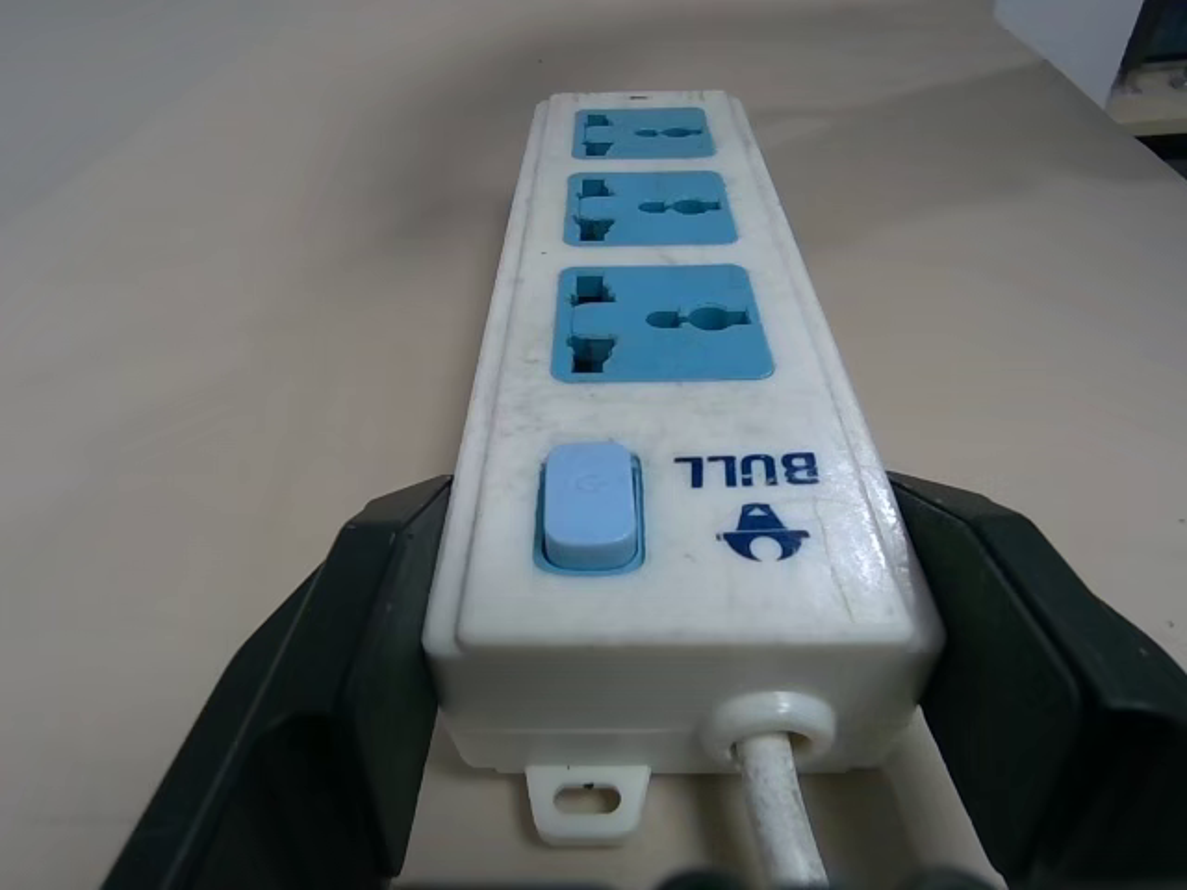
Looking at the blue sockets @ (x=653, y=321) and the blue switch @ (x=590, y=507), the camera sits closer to the blue switch.
